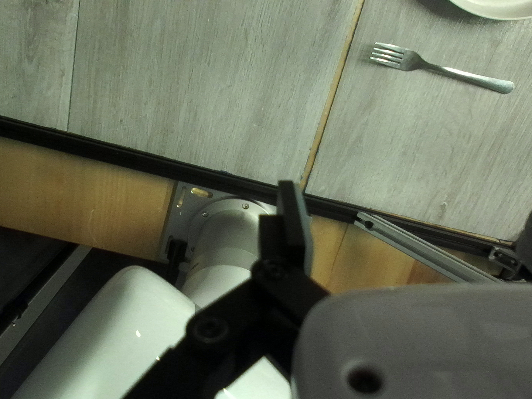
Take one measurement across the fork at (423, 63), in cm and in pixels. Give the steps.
Actual span ≈ 17.4 cm
Edges: (372, 50), (513, 88)
Span in the image = sqrt((513 - 372)^2 + (88 - 50)^2) = 146 px
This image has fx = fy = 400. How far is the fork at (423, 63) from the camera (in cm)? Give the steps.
Distance = focal length * actual span / span in the image = 400 * 17.4 / 146 = 47.7 cm
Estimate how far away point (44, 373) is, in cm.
25.8
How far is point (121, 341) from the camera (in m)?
0.26
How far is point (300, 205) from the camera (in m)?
0.13
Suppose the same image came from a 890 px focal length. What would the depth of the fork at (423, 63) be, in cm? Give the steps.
Distance = focal length * actual span / span in the image = 890 * 17.4 / 146 = 106.1 cm
